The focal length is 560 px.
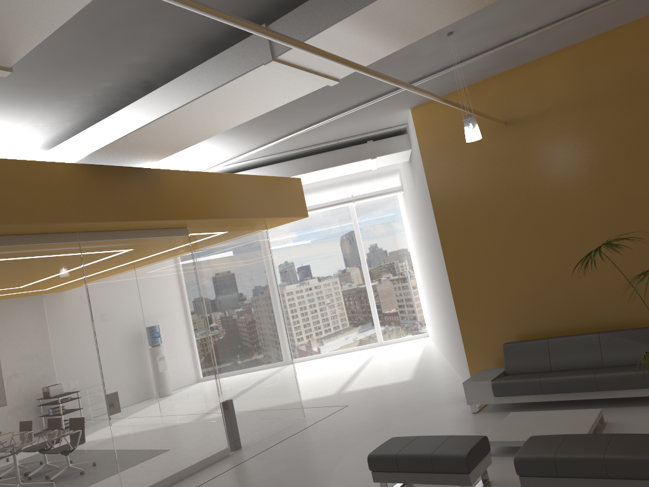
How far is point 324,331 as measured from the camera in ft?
55.2

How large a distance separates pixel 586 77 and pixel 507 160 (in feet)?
4.74

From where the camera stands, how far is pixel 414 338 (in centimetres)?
1651

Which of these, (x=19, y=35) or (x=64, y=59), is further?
(x=64, y=59)

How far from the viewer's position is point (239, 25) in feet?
11.7

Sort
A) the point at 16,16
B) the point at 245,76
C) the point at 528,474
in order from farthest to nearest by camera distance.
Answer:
the point at 245,76, the point at 528,474, the point at 16,16

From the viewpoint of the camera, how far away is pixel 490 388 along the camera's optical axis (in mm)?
7272

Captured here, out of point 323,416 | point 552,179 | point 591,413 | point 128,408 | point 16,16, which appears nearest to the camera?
point 16,16

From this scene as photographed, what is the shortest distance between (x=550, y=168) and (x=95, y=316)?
6209mm

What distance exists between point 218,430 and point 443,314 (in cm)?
486

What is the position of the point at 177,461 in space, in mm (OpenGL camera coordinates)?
(-1889, -2790, -7204)

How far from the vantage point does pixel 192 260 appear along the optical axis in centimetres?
813

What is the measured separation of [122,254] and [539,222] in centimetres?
563

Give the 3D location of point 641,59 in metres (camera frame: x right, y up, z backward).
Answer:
(3.95, 2.29, -7.01)

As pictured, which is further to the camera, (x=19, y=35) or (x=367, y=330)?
(x=367, y=330)

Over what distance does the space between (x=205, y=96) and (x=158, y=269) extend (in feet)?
10.1

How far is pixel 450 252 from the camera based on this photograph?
28.2ft

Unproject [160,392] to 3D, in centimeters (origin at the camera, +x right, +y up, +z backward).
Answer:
(-211, -191, -722)

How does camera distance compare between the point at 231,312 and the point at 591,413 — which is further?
the point at 231,312

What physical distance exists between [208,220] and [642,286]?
19.0 feet

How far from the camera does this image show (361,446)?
7039 mm

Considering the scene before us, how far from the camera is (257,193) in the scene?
880cm

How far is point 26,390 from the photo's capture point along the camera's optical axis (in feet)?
19.4
